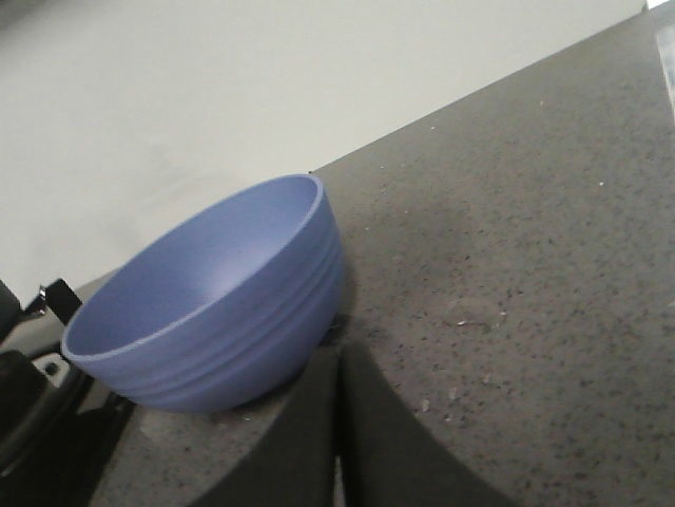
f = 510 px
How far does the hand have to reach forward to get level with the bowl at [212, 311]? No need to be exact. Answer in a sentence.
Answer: In the gripper's forward direction, the gap from the tips to the bowl at [212, 311] measures 8 cm.
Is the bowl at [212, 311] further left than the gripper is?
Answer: Yep.
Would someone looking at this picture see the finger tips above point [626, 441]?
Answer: Yep.
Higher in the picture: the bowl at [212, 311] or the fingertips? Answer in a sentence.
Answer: In the picture, the bowl at [212, 311] appears higher than the fingertips.
